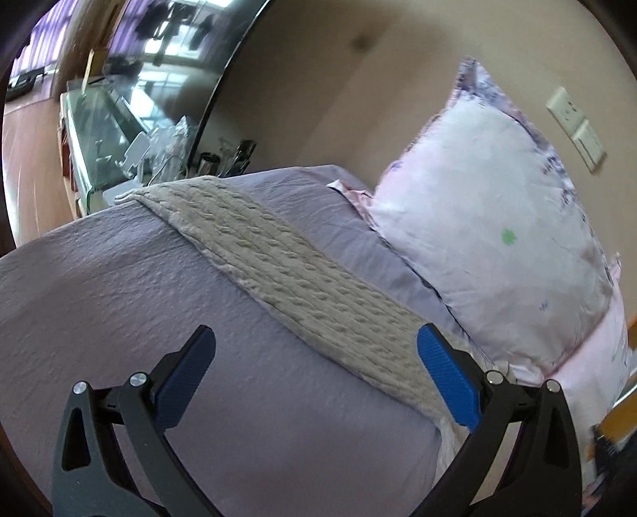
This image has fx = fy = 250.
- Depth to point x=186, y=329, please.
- 0.125 meters
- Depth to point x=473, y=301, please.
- 0.292 meters
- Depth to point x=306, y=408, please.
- 0.133 meters
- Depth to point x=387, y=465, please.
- 0.125 meters
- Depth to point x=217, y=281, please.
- 0.160 meters
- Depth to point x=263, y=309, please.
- 0.167 meters
